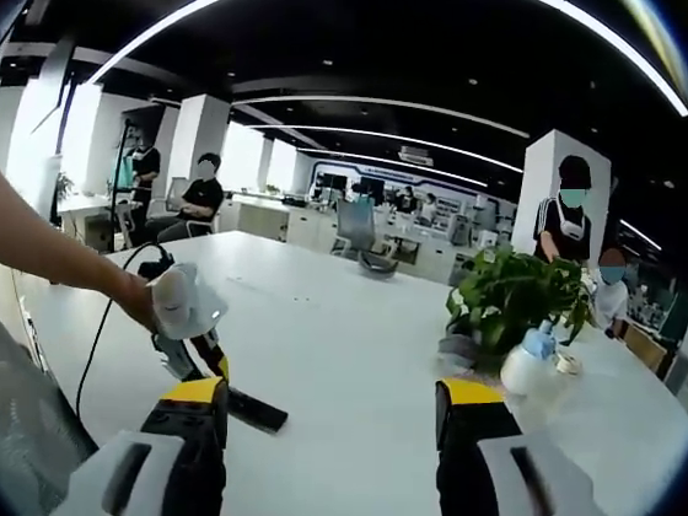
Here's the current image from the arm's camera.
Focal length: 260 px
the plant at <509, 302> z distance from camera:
45.4 cm.
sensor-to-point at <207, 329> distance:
22.8 cm.
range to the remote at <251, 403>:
31.0 cm.
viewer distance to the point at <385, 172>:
522.7 cm.
